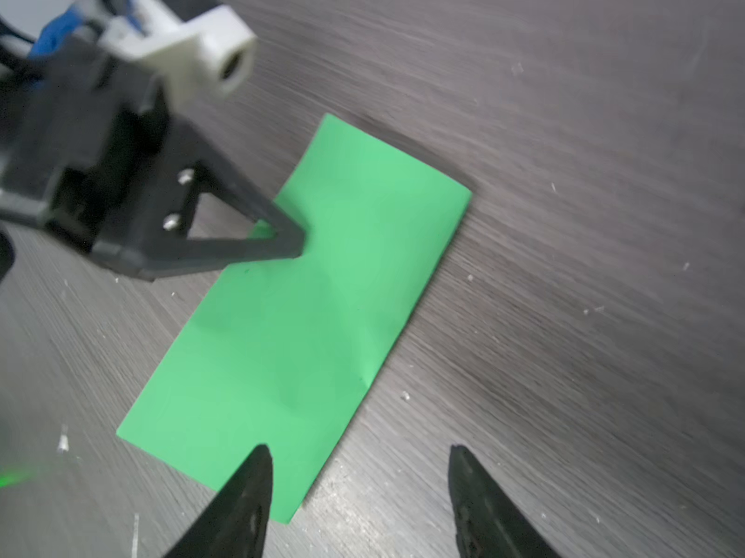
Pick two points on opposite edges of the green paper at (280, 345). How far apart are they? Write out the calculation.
Physical size ≈ 20.3 cm
Endpoints: (200, 481), (398, 150)
Size in pixels = √((398 - 200)² + (481 - 150)²) = 386 px
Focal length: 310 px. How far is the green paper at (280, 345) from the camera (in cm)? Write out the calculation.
Distance from the camera = focal length · physical size / size in pixels = 310 · 20.3 / 386 = 16.3 cm
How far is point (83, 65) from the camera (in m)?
0.118
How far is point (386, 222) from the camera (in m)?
0.183
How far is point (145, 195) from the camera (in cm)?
13.7
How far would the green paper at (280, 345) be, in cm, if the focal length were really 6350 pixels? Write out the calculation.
Distance from the camera = focal length · physical size / size in pixels = 6350 · 20.3 / 386 = 334.0 cm
